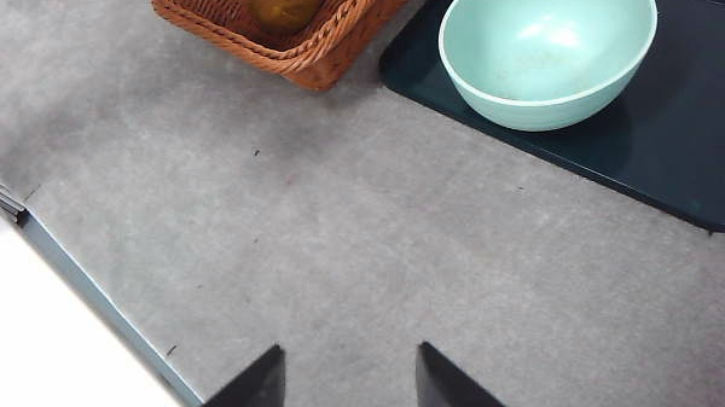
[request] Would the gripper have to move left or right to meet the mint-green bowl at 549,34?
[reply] From what I can see, right.
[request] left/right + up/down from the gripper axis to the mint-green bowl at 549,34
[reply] Move 5.4 in to the right and 2.5 in up.
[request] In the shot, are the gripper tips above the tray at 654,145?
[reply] No.
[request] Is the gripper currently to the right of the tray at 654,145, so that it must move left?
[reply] no
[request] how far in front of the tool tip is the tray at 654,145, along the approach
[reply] That'd be 8.5 in.
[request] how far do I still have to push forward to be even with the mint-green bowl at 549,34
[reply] 11.5 in ahead.
